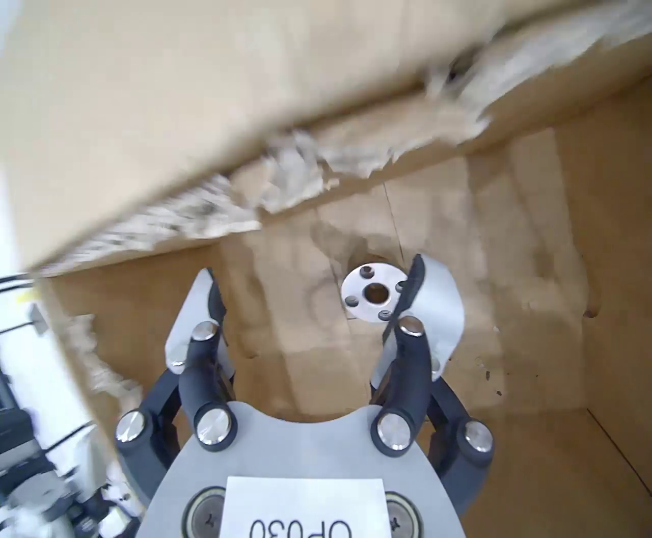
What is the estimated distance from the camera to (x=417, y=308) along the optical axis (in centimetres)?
8.7

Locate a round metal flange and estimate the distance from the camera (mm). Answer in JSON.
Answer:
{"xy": [375, 292], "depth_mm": 196}

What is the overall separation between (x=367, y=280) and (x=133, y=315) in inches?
6.81

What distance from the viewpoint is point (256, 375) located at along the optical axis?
0.271 m

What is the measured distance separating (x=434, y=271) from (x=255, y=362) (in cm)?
23.7

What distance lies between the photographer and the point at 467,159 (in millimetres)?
172

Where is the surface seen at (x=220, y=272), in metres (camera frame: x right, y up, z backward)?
(-0.099, -0.018, -0.259)

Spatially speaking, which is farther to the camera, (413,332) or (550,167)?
(550,167)

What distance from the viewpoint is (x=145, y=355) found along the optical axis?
0.169 metres

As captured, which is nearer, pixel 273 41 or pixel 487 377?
pixel 273 41

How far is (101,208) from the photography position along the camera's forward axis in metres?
0.080

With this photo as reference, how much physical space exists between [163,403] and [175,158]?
0.077 m

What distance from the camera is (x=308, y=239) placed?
225mm

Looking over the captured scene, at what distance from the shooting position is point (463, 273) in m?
0.186

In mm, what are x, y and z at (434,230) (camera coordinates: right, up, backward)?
(97, 21, -188)

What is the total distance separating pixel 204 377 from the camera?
0.071 m

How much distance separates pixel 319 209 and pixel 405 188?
0.074 m
